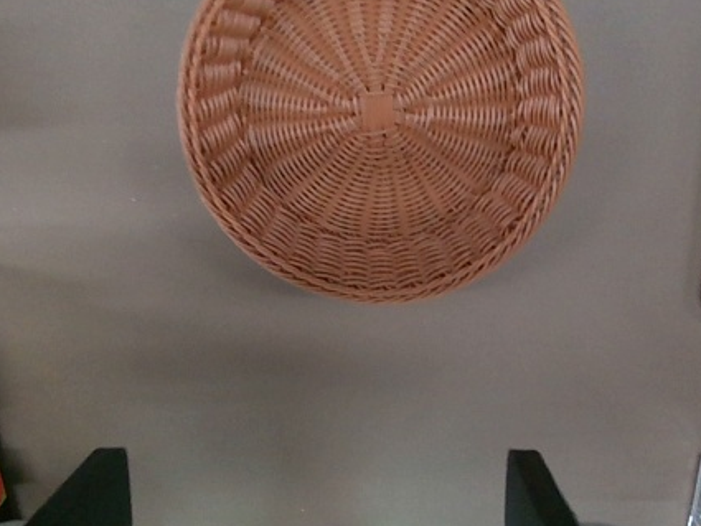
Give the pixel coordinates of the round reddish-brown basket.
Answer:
[381, 98]

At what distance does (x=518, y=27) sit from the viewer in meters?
0.454

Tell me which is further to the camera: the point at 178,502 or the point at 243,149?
the point at 178,502

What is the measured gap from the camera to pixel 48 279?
582 millimetres

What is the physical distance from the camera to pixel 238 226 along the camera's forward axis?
49.8cm

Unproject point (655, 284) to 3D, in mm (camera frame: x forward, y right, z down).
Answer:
(560, 272, 19)

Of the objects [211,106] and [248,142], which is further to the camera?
[248,142]

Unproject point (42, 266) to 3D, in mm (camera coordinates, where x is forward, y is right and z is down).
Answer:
(578, -275, 3)

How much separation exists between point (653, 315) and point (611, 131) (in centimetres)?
17.8

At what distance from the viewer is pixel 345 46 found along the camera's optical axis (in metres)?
0.486

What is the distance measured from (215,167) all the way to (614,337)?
1.262 feet

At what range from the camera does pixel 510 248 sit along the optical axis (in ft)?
1.616

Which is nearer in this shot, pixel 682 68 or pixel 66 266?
pixel 682 68

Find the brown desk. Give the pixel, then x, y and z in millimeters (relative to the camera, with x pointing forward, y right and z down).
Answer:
(37, 65), at (513, -249, -158)

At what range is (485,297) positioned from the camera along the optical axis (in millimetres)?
571

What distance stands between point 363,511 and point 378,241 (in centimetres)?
30.5

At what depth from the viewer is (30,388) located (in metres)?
0.626

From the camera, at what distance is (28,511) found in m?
0.683

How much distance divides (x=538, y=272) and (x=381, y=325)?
148 mm
